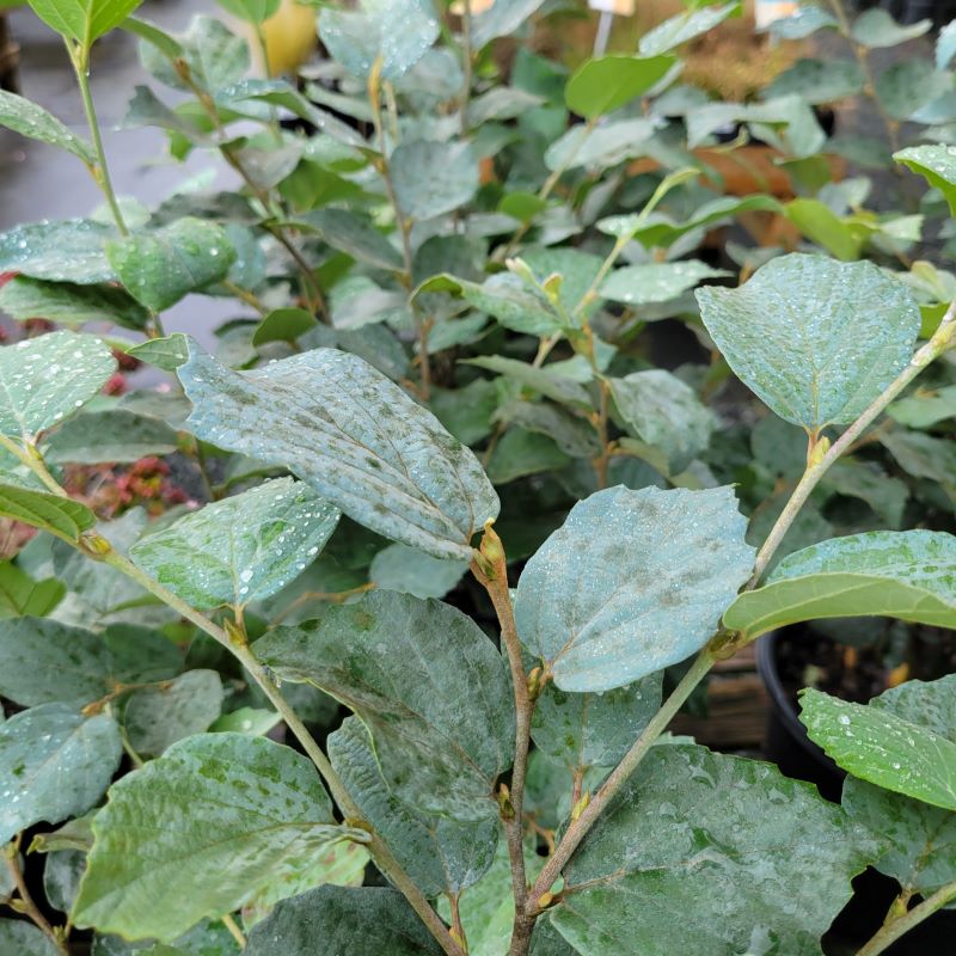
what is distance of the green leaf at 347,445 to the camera 344 mm
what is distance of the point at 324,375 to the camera 358 mm
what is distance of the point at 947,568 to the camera 345 mm
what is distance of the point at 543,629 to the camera 360 mm
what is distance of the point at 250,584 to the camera 371 mm
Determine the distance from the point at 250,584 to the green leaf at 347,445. 51 mm
